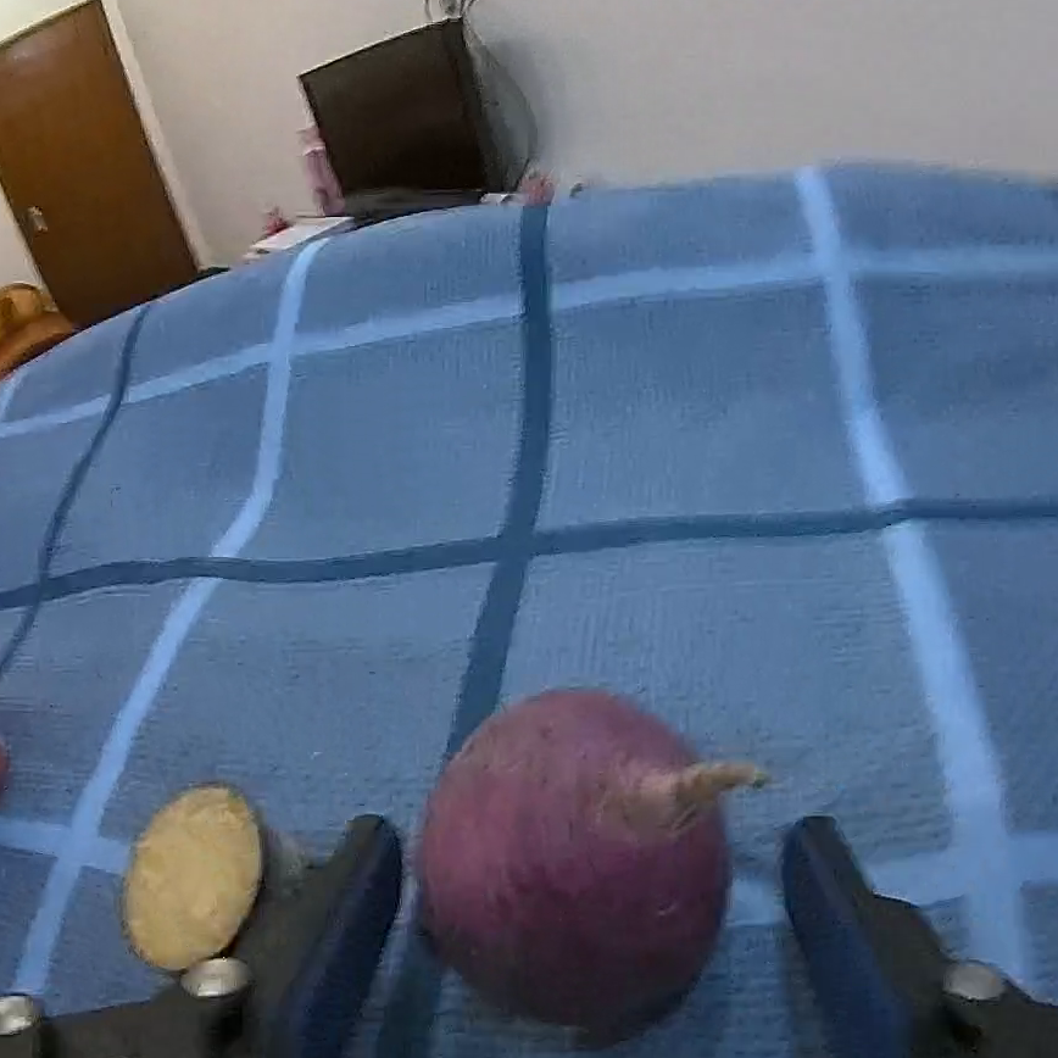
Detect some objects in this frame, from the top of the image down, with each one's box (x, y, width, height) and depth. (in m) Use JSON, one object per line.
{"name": "black monitor", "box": [300, 18, 208, 181], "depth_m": 1.449}
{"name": "pink bottle", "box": [299, 127, 45, 89], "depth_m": 1.962}
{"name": "purple onion", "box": [416, 690, 349, 345], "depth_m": 0.092}
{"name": "round beige wooden disc", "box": [123, 785, 140, 186], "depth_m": 0.111}

